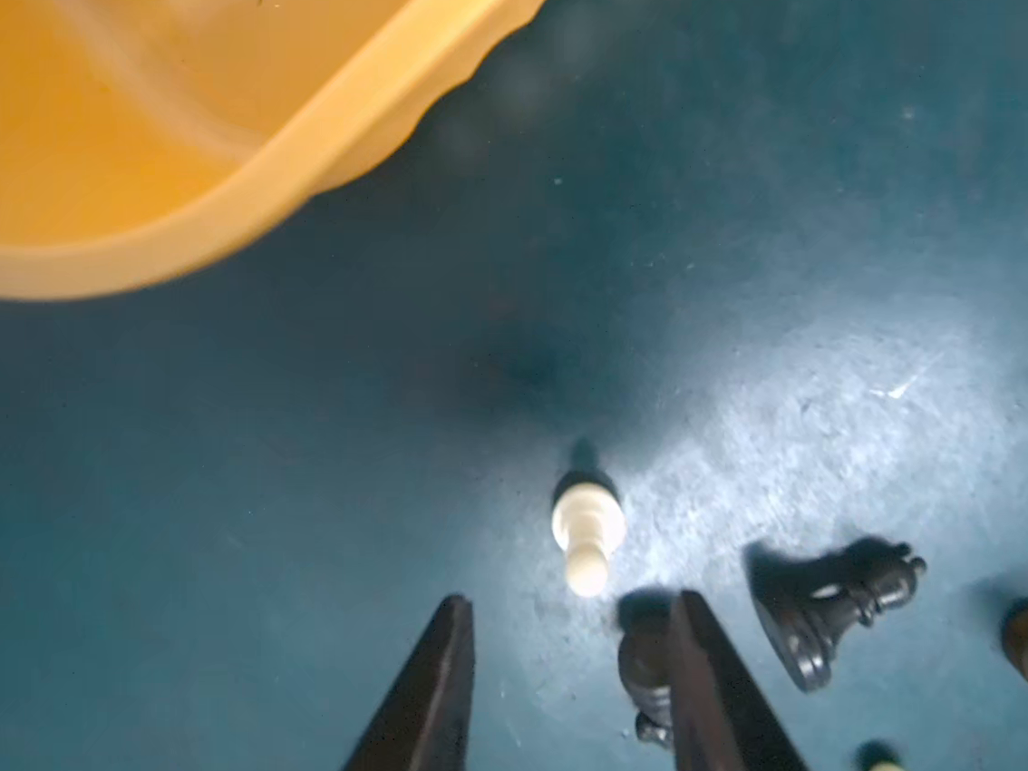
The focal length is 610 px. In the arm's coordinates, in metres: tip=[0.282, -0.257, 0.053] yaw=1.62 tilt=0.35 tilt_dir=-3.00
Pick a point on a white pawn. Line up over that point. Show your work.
White pawn: at (585, 514)
Spot straight below the gripper: (574, 529)
Offset right in the image ≈ 0.002 m
Offset up in the image ≈ 0.002 m
Image right, in the arm's axes = (cos(yaw), sin(yaw)) = (cos(1.62), sin(1.62)) = (-0.049, 0.999)
Image up, in the arm's axes = (-sin(yaw), cos(yaw)) = (-0.999, -0.049)
Move = offset right * image right + offset up * image up = 0.002 * (-0.049, 0.999) + 0.002 * (-0.999, -0.049) = (-0.002, 0.002) m
Goal = tip + move = (0.282, -0.257) + (-0.002, 0.002) = (0.280, -0.255) m
Distance to move = sqrt((-0.002)^2 + 0.002^2) = 0.003 m
Lined up to begin with (within 0.02 m)? 0.003 < 0.02, so yes
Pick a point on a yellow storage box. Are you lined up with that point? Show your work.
Yellow storage box: at (89, 8)
Spot straight below the gripper: (574, 529)
Offset right in the image ≈ -0.099 m
Offset up in the image ≈ 0.101 m
Image right, in the arm's axes = (cos(yaw), sin(yaw)) = (cos(1.62), sin(1.62)) = (-0.049, 0.999)
Image up, in the arm's axes = (-sin(yaw), cos(yaw)) = (-0.999, -0.049)
Move = offset right * image right + offset up * image up = -0.099 * (-0.049, 0.999) + 0.101 * (-0.999, -0.049) = (-0.096, -0.104) m
Goal = tip + move = (0.282, -0.257) + (-0.096, -0.104) = (0.186, -0.361) m
Distance to move = sqrt((-0.096)^2 + (-0.104)^2) = 0.142 m
Lined up (within 0.02 m)? 0.142 >= 0.02, so no
